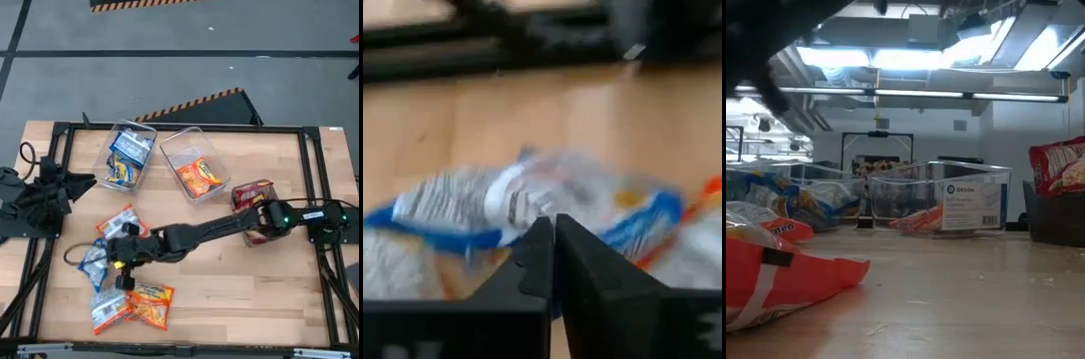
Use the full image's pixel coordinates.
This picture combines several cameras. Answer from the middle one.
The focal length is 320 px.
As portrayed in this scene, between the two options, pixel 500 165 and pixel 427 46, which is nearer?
pixel 500 165

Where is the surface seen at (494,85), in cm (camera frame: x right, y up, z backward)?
(-4.4, 8.5, -28.8)

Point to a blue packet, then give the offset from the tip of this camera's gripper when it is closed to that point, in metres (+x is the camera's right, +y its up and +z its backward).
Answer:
(500, 208), offset (-0.025, 0.003, -0.059)

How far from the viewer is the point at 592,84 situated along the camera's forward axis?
0.282m

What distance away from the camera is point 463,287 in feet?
0.640

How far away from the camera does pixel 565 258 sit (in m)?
0.085

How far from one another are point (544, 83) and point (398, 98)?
13.4 cm

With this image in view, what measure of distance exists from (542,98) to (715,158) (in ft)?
0.460

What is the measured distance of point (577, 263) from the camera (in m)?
0.076

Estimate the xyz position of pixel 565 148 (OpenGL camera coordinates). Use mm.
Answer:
(17, 23, -249)

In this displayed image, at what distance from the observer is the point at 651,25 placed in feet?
0.924

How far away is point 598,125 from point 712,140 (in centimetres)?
8.3

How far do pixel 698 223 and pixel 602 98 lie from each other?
0.429ft

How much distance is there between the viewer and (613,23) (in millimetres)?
290

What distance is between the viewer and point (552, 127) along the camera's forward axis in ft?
0.854

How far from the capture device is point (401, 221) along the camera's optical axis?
0.590 ft
